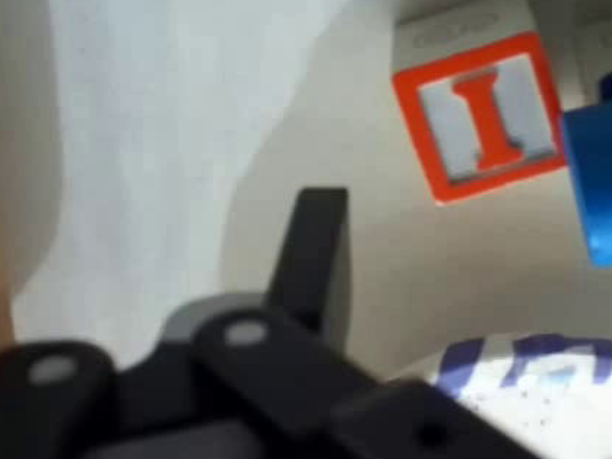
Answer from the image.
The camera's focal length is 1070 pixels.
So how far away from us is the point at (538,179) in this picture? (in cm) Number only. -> 24
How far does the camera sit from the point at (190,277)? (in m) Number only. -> 0.26
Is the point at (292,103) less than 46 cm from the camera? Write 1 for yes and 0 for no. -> 1
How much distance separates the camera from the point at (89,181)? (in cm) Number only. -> 25
